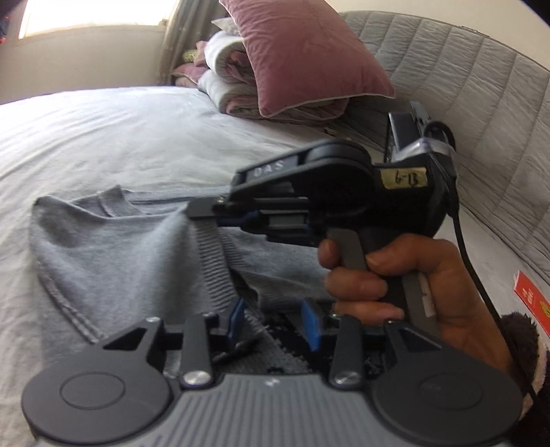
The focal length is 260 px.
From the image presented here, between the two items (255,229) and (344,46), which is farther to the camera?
(344,46)

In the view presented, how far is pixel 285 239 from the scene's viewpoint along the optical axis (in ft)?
0.719

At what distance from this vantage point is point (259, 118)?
29.25 inches

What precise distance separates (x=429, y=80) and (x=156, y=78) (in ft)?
6.252

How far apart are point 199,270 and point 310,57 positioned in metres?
0.646

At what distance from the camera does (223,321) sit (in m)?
0.105

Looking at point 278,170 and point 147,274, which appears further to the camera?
point 147,274

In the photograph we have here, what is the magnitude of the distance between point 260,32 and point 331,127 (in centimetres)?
43.4

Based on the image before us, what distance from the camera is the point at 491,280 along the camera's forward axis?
332 millimetres

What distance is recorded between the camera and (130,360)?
0.063 meters

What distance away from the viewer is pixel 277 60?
55.8cm

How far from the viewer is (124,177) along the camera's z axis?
0.282 m

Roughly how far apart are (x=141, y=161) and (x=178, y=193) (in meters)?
0.117

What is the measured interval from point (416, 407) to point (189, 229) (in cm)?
18.6

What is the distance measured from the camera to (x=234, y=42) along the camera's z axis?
61.6 cm

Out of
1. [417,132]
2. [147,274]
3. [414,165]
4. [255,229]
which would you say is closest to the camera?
[414,165]

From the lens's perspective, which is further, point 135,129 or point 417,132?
point 135,129

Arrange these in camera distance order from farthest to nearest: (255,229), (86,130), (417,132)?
(86,130) > (255,229) > (417,132)

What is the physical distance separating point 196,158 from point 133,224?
0.196 meters

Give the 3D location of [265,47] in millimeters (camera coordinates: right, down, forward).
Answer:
(-18, -534, 558)

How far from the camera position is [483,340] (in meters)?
0.110

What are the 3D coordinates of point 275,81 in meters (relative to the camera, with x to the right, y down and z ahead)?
(0.008, -0.426, 0.584)

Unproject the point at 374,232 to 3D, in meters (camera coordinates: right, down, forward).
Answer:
(0.060, -0.006, 0.144)
